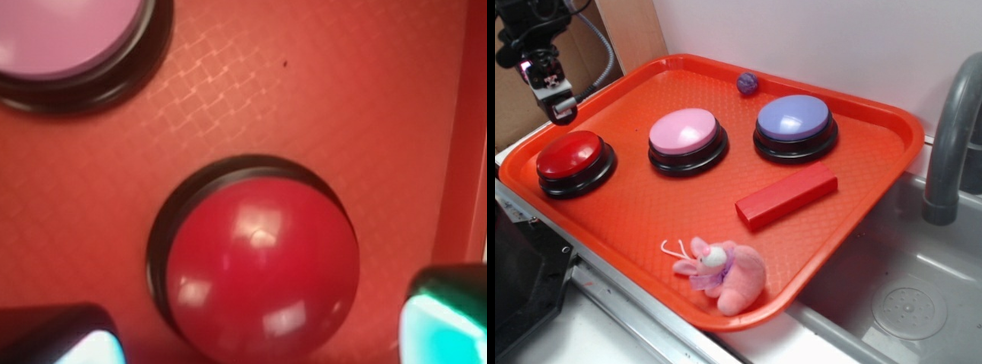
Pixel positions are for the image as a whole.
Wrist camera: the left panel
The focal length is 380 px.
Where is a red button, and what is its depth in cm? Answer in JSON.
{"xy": [263, 268], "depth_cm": 13.0}
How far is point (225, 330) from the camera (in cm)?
13.0
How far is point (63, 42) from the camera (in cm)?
11.3
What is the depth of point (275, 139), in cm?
16.4
